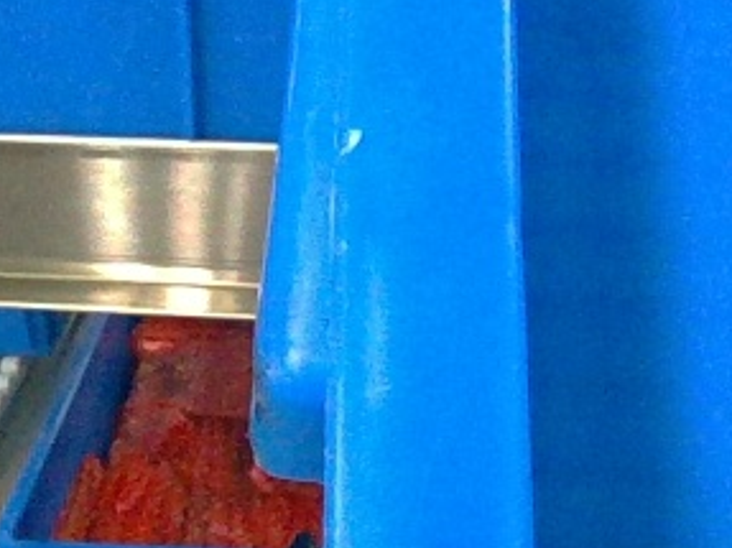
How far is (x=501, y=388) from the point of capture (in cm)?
7.5

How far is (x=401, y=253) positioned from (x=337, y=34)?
0.02m

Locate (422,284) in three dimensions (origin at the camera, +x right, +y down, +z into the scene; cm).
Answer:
(0.4, 0.1, 7.8)

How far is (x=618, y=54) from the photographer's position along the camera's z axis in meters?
0.28

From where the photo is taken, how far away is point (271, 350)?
0.08 meters

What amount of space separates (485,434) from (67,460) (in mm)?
940

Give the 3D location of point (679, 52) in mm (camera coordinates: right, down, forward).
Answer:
(83, -59, 283)

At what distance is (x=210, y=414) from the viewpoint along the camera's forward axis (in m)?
1.07

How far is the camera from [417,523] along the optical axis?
0.233 ft

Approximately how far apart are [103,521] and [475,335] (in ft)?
2.98

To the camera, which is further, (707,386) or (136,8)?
(136,8)

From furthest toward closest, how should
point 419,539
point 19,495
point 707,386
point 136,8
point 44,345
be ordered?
point 44,345, point 19,495, point 136,8, point 707,386, point 419,539

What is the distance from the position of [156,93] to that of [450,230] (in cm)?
44.6

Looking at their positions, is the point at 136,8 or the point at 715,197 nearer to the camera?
the point at 715,197

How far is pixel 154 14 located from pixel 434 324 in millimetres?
434

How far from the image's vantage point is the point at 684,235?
0.26 m

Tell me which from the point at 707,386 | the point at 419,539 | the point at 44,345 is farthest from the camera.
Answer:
the point at 44,345

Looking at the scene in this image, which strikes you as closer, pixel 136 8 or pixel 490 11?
pixel 490 11

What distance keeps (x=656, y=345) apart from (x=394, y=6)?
0.18m

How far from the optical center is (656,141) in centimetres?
27.0

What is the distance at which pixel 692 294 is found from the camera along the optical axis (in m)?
0.25

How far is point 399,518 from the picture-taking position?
0.233 ft

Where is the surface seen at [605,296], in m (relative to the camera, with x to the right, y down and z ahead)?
(0.057, 0.006, 0.250)
